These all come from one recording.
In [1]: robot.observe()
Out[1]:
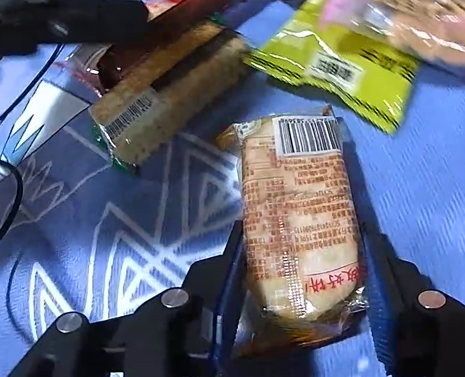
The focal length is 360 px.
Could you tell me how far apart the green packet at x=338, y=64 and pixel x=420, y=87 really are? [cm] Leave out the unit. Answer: 4.3
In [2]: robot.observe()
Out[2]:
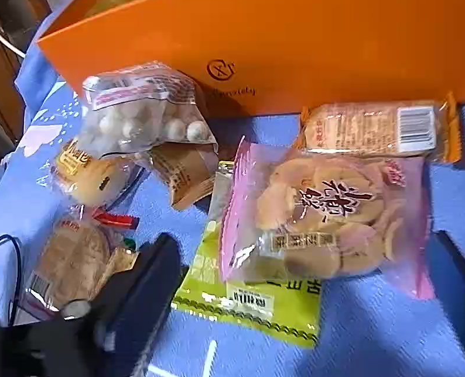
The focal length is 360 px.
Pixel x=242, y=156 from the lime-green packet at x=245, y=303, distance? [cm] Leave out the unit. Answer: 8.1
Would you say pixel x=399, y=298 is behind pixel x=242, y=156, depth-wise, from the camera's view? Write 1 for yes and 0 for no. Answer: 0
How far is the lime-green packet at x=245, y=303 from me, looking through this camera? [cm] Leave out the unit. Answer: 18.9
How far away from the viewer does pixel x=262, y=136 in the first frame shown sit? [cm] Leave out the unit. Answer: 13.3
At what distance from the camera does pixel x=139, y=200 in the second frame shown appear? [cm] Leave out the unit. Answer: 27.7
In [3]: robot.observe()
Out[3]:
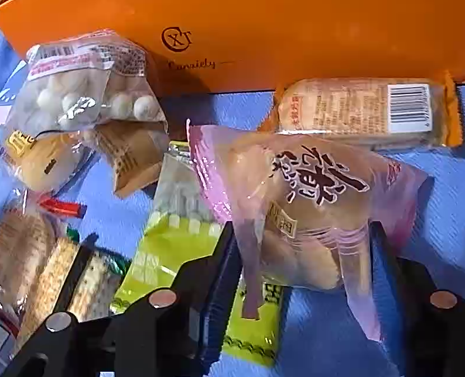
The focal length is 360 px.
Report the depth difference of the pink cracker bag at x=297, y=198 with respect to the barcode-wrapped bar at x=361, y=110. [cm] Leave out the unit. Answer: -3.6
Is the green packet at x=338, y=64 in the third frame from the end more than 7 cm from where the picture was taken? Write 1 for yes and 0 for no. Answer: 1
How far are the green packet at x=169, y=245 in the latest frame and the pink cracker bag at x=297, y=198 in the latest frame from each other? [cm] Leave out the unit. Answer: 7.0
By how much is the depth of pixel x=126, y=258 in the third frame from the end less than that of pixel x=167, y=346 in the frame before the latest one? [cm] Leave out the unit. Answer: 4.8
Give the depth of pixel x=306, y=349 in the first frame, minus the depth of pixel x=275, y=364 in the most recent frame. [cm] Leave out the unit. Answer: -2.9
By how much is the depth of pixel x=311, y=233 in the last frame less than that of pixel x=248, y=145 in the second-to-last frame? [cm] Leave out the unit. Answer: 7.8
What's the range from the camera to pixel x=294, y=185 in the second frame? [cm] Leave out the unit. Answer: 17.4
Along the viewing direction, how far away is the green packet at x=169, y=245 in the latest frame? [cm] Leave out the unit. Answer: 16.7
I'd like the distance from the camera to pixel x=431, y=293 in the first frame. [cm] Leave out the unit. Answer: 7.5
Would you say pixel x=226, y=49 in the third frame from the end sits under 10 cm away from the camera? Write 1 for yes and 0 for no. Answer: 0
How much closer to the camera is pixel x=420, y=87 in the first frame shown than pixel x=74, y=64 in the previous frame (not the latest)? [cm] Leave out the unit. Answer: 11.8
